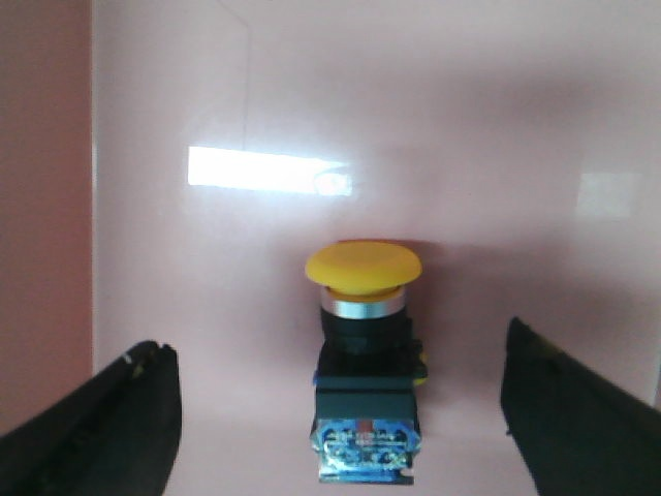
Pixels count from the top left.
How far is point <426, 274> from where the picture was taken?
about 7.7 inches
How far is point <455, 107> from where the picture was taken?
about 7.3 inches
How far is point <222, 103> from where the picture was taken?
about 7.6 inches
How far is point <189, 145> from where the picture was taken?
about 7.7 inches
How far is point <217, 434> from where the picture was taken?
about 8.4 inches
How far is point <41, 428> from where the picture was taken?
about 3.1 inches
